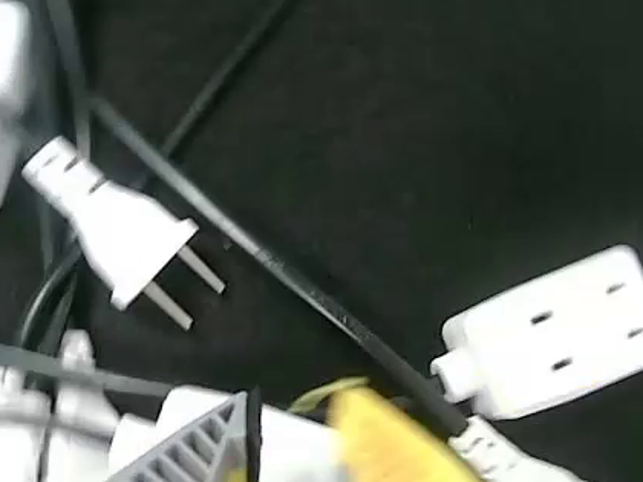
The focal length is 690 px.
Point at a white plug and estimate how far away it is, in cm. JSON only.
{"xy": [565, 334], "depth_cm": 16.3}
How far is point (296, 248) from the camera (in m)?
0.184
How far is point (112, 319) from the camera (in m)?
0.175
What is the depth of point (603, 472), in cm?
18.0
